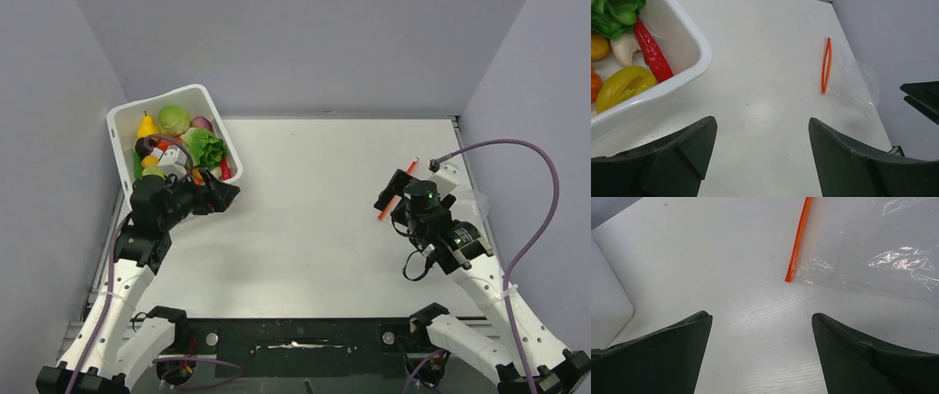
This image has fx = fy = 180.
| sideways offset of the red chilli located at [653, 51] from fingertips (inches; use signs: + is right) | -8 |
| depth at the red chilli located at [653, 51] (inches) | 12 |
